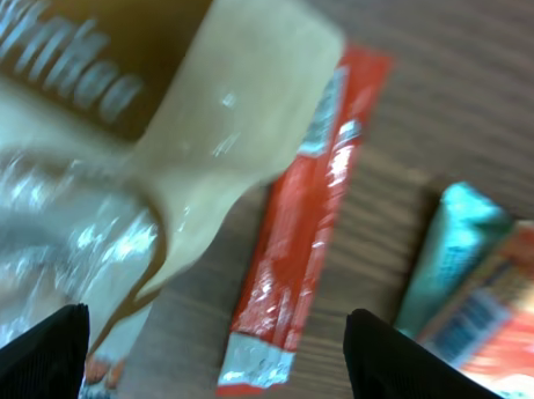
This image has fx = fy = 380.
Prompt: Is the thin red packet at pixel (308, 191) to the right of the pale green packet at pixel (470, 224) or to the left of it, in the image?
Response: Left

Prompt: Would the gripper's fingertips pass the pale green packet at pixel (470, 224) on a forward move of 10 centimeters?
Response: Yes

Prompt: After a forward step of 10 centimeters, would the gripper's fingertips sit short of the thin red packet at pixel (308, 191)?
Response: No

